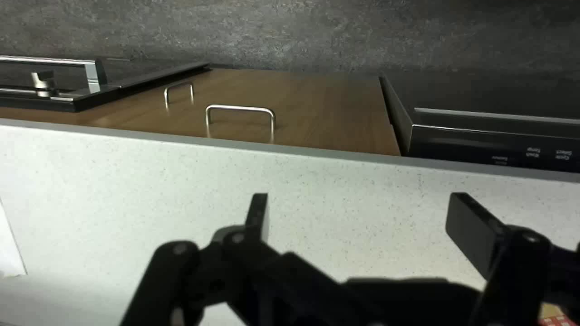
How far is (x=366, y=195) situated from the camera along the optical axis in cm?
38.9

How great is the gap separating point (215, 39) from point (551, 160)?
1159 millimetres

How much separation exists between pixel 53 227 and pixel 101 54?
1147 millimetres

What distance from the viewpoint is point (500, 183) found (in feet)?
1.174

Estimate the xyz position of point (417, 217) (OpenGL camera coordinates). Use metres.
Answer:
(0.147, -0.063, -0.388)

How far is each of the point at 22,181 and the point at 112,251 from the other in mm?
163

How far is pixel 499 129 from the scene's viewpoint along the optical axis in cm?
42.2

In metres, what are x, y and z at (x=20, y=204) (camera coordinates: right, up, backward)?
(-0.410, -0.063, -0.504)

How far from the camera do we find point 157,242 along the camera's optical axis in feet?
1.568

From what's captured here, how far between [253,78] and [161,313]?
979 millimetres

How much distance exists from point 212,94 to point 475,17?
0.893 m

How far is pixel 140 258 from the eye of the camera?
1.632 feet

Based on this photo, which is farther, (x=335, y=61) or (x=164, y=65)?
(x=335, y=61)

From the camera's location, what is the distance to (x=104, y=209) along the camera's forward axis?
1.555 feet

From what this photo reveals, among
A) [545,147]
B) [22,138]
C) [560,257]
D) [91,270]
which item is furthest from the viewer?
[91,270]

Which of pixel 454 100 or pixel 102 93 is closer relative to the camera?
pixel 454 100

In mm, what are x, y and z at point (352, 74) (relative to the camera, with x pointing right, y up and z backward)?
(216, 315, -1177)

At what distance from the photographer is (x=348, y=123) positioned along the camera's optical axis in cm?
56.3

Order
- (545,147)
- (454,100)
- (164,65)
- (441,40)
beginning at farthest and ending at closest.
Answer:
(441,40) → (164,65) → (454,100) → (545,147)

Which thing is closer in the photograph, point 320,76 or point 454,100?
point 454,100

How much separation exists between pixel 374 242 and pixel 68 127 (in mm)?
430

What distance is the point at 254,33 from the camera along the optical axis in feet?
4.053

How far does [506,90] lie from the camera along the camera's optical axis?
26.54 inches
